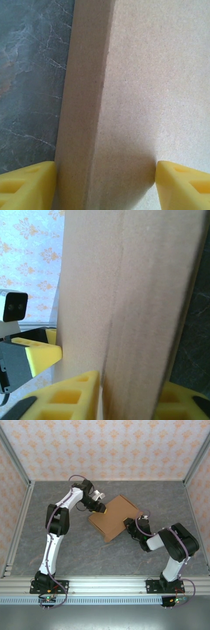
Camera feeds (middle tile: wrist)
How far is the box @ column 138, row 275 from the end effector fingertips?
approximately 58 mm
